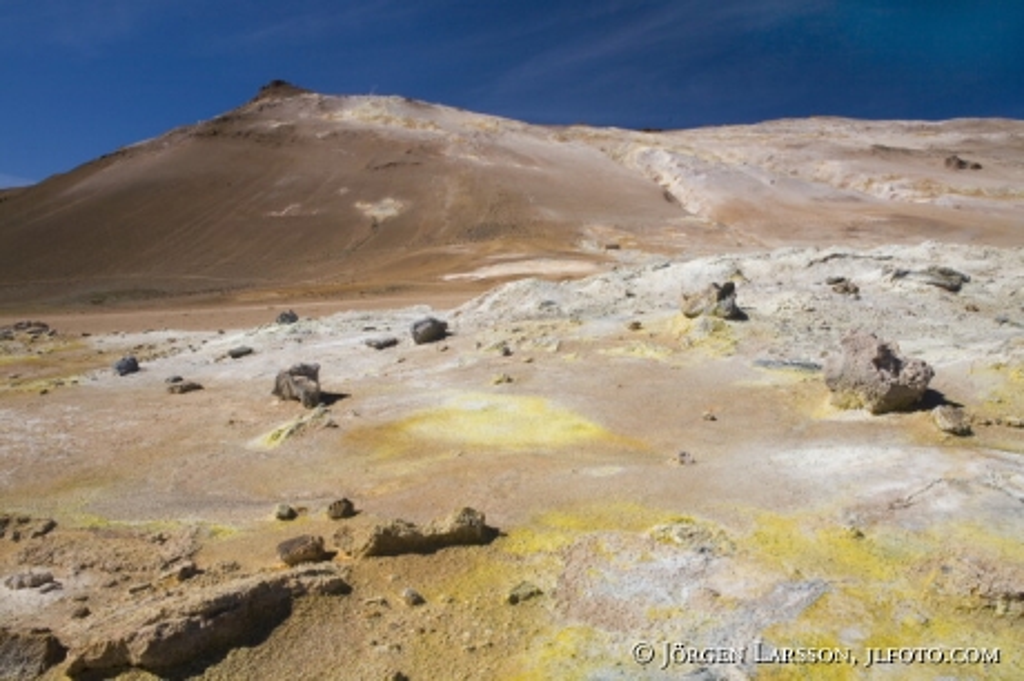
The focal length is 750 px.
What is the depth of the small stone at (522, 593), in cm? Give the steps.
Edges: (505, 601), (540, 587)
Physical size ≈ 19.9 cm
Size in pixels = √((540 − 505)² + (601 − 587)²) = 38 px
Depth = focal length × physical size / size in pixels = 750 × 19.9 / 38 = 392.8 cm
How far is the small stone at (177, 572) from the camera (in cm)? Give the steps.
Edges: (161, 578), (197, 566)
Physical size ≈ 22.3 cm
Size in pixels = √((197 − 161)² + (578 − 566)²) = 38 px
Depth = focal length × physical size / size in pixels = 750 × 22.3 / 38 = 440.1 cm
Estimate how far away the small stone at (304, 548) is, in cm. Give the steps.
Edges: (276, 552), (325, 544)
Physical size ≈ 28.8 cm
Size in pixels = √((325 − 276)² + (552 − 544)²) = 50 px
Depth = focal length × physical size / size in pixels = 750 × 28.8 / 50 = 432.0 cm
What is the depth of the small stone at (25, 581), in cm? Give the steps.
Edges: (3, 581), (54, 578)
Physical size ≈ 29.3 cm
Size in pixels = √((54 − 3)² + (581 − 578)²) = 51 px
Depth = focal length × physical size / size in pixels = 750 × 29.3 / 51 = 430.9 cm
